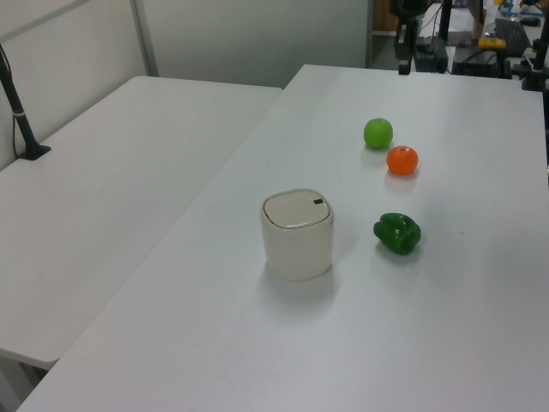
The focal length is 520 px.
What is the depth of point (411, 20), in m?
0.992
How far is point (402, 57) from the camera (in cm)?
103.1
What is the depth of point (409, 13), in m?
0.971
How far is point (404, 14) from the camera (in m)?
0.974
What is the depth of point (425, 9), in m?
0.977
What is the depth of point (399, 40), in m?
0.986
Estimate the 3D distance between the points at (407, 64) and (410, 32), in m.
0.075
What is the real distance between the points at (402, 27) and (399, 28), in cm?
0.7
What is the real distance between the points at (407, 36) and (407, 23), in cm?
2.7
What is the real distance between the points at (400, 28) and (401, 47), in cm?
3.4
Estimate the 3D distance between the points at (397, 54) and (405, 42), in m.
0.043
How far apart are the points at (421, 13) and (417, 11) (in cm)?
1.1
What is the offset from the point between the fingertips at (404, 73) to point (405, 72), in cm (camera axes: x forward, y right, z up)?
-1.5, -0.2, -0.2
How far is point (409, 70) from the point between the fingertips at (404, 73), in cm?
1.6
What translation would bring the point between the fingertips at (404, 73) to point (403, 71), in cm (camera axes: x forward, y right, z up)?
-1.6, -0.6, -0.1
